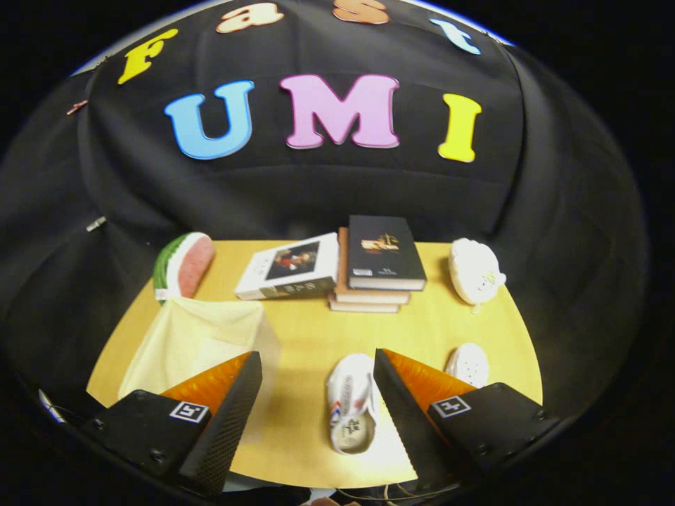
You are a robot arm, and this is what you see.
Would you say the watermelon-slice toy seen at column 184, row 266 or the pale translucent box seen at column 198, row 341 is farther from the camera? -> watermelon-slice toy
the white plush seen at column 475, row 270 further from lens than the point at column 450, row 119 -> No
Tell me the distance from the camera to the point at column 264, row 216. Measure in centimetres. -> 83.1
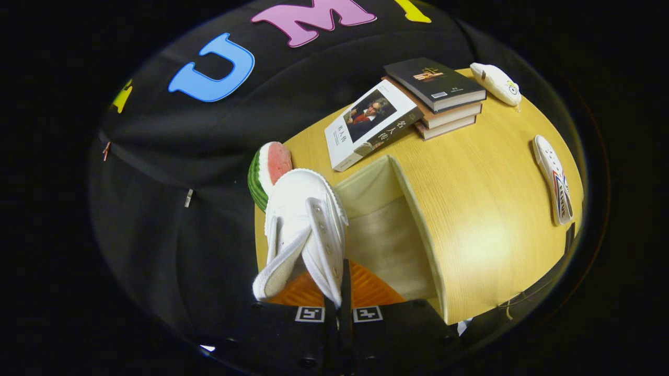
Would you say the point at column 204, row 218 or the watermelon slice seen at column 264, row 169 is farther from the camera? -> point at column 204, row 218
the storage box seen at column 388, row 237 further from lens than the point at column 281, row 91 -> No
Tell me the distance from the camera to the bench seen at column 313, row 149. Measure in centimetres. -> 56.2
